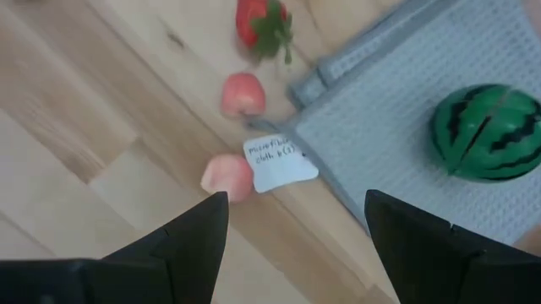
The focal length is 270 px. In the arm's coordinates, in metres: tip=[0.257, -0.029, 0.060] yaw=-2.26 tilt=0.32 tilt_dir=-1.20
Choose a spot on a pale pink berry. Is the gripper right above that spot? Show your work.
Pale pink berry: at (228, 176)
Where the gripper would land: (268, 170)
Error right in the picture ~ -0.027 m
Error up in the picture ~ -0.003 m
Picture right, in the arm's axes = (cos(yaw), sin(yaw)) = (cos(-2.26), sin(-2.26)) = (-0.636, -0.772)
Picture up, in the arm's axes = (-sin(yaw), cos(yaw)) = (0.772, -0.636)
Move = error right * picture right + error up * picture up = -0.027 * (-0.636, -0.772) + (-0.003) * (0.772, -0.636) = (0.015, 0.023) m
Goal = tip + move = (0.257, -0.029) + (0.015, 0.023) = (0.272, -0.006) m
Distance to move = sqrt(0.015**2 + 0.023**2) = 0.027 m
Lined up (within 0.02 m)? 0.027 >= 0.02, so no
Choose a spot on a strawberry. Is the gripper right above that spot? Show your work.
Strawberry: at (264, 17)
Where the gripper would land: (268, 170)
Error right in the picture ~ -0.005 m
Error up in the picture ~ 0.094 m
Picture right, in the arm's axes = (cos(yaw), sin(yaw)) = (cos(-2.26), sin(-2.26)) = (-0.636, -0.772)
Picture up, in the arm's axes = (-sin(yaw), cos(yaw)) = (0.772, -0.636)
Move = error right * picture right + error up * picture up = -0.005 * (-0.636, -0.772) + 0.094 * (0.772, -0.636) = (0.076, -0.056) m
Goal = tip + move = (0.257, -0.029) + (0.076, -0.056) = (0.333, -0.085) m
Distance to move = sqrt(0.076**2 + (-0.056)**2) = 0.094 m
Lined up (within 0.02 m)? 0.094 >= 0.02, so no
